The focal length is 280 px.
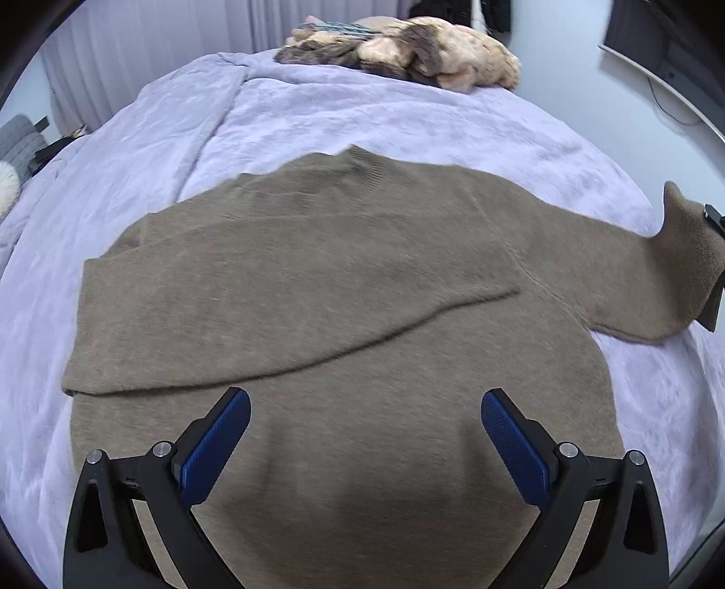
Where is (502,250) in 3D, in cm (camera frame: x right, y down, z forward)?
(11.6, -5.0, 21.2)

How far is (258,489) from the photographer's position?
12.3cm

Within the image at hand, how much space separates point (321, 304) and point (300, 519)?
0.13 metres

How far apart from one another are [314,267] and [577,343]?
0.678 feet

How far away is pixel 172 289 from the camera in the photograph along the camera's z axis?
180 mm

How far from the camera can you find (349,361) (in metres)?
0.17

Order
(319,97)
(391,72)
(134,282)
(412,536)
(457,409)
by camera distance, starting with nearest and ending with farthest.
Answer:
(412,536) < (457,409) < (134,282) < (319,97) < (391,72)

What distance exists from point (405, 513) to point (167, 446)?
12.0cm

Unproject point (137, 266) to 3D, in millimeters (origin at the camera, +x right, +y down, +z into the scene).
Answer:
(-204, -39, 190)

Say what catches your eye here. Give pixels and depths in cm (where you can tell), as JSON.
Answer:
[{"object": "screen", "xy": [670, 54]}, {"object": "brown knit sweater", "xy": [362, 281], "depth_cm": 19.4}, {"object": "lavender bed cover", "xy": [408, 122], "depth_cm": 29.1}]

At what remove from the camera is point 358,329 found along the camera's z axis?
0.18 metres

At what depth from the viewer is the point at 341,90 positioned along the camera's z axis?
345 millimetres

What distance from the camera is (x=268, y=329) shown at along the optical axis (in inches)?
6.79

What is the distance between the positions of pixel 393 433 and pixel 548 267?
18.8 cm

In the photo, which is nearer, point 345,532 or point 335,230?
point 345,532

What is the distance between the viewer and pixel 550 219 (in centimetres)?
23.0

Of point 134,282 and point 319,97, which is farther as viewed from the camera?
point 319,97

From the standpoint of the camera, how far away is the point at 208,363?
0.516 ft
